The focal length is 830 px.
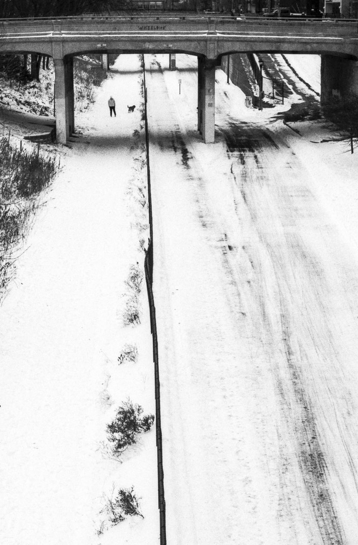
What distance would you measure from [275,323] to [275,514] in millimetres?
8422

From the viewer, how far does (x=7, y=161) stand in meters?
32.3

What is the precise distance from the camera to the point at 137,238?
86.9ft

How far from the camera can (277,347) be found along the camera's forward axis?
1925 centimetres

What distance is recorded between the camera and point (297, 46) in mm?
41435

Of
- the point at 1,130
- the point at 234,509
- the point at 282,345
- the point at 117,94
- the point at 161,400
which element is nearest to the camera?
the point at 234,509

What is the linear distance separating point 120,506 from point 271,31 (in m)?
33.0

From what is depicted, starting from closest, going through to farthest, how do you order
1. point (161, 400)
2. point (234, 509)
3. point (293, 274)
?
point (234, 509)
point (161, 400)
point (293, 274)

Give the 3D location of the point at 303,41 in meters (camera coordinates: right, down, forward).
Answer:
(6.02, -11.16, 41.36)

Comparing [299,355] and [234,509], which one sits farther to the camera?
[299,355]

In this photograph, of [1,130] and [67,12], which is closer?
[1,130]

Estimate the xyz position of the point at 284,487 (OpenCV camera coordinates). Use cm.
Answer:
(173, 355, 1351)

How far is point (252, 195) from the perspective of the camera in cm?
3252

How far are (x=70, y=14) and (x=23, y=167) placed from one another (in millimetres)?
35717

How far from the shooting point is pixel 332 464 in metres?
14.2

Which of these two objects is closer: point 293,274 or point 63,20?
point 293,274

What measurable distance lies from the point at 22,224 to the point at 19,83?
28.2 m

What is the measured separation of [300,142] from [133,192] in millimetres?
11797

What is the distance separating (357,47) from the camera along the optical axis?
139 ft

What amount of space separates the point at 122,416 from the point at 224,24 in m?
29.9

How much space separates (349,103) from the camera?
35.6 metres

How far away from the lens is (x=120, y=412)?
48.7ft

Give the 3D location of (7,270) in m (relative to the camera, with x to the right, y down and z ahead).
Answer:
(-4.62, -0.05, 22.29)
